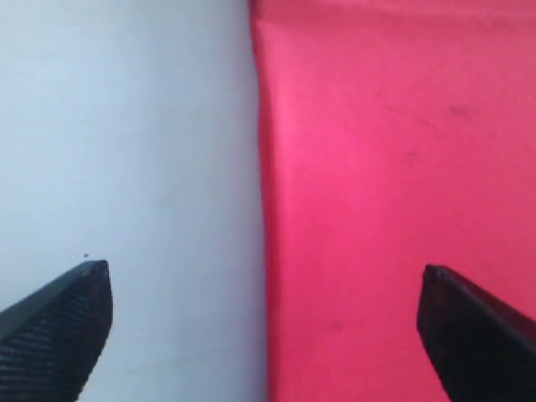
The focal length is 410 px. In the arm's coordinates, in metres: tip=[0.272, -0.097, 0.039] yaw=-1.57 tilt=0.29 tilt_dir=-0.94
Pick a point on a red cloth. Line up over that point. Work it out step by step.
Red cloth: pixel (399, 108)
Where the gripper would land: (240, 235)
Gap right in the picture ≈ 0.070 m
Gap up in the picture ≈ 0.052 m
Picture right, in the arm's axes = (cos(yaw), sin(yaw)) = (cos(-1.57), sin(-1.57)) = (0.001, -1.000)
Picture up, in the arm's axes = (-sin(yaw), cos(yaw)) = (1.000, 0.001)
Move = gap right × picture right + gap up × picture up = 0.070 × (0.001, -1.000) + 0.052 × (1.000, 0.001) = (0.052, -0.070) m
Goal = tip + move = (0.272, -0.097) + (0.052, -0.070) = (0.324, -0.167) m
Distance to move = √(0.052² + (-0.070)²) = 0.087 m
Lined up before the move (within 0.02 m)? 0.087 ≥ 0.02, so no
